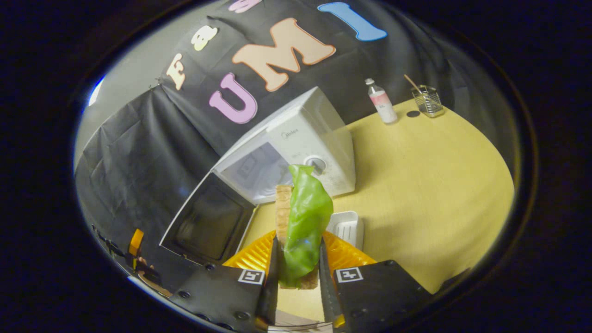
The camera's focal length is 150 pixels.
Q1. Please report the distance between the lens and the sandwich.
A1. 10 cm

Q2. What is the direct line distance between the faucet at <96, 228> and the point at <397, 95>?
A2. no faucet visible

